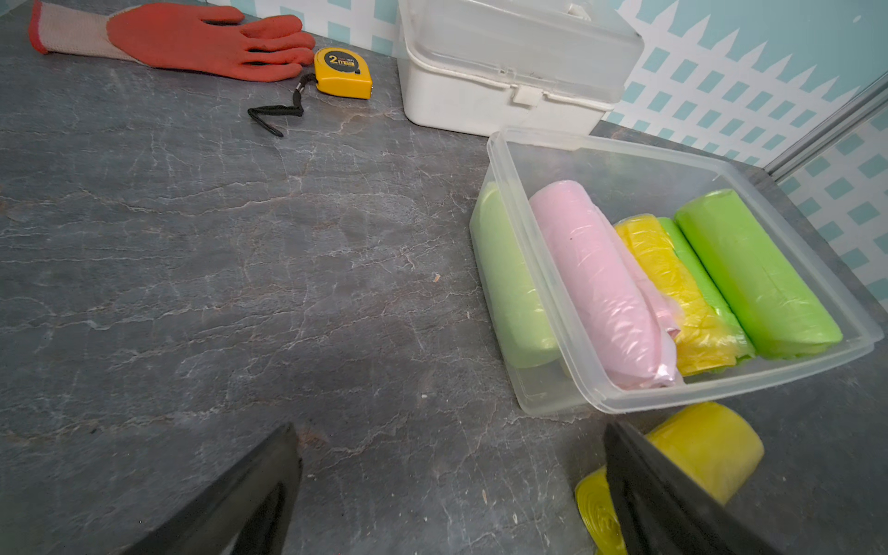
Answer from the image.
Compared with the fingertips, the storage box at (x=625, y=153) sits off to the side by 16.6 cm right.
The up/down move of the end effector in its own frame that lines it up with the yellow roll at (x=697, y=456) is 10.0 cm down.
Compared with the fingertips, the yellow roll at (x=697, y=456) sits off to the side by 15.7 cm right.
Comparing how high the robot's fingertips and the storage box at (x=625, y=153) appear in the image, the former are lower.
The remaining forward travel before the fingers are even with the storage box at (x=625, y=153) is 24.3 cm.
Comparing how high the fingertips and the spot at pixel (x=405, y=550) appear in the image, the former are higher.
